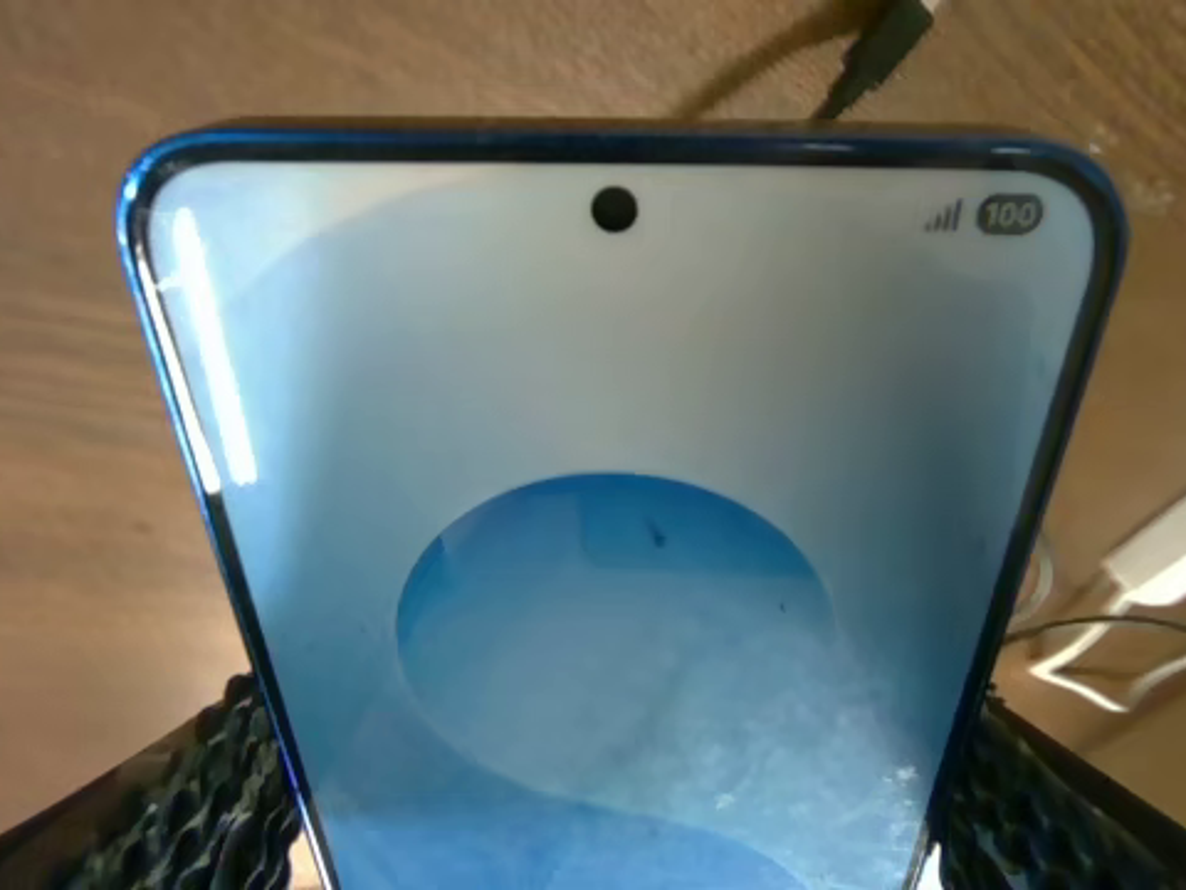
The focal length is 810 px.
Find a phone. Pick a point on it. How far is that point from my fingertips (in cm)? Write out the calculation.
Where the fingertips would meet: pixel (628, 731), depth ≈ 9.5 cm
Phone: pixel (621, 386), depth ≈ 6.9 cm
Forward = object depth − fingertip depth = 6.9 − 9.5 = -2.6 cm
Right of the fingertips ≈ 0.0 cm
Down from the fingertips ≈ -3.9 cm
Straight-line distance = √(forward² + right² + down²) = √((-2.6)² + 0.0² + (-3.9)²) = 4.7 cm
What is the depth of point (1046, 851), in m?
0.07
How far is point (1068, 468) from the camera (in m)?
0.35
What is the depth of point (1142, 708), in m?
0.73
